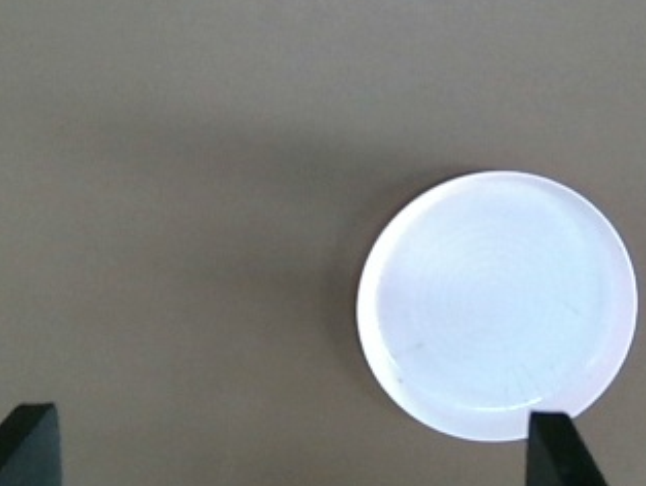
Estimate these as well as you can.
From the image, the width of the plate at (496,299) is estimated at 18 cm.
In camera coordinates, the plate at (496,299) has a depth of 53 cm.
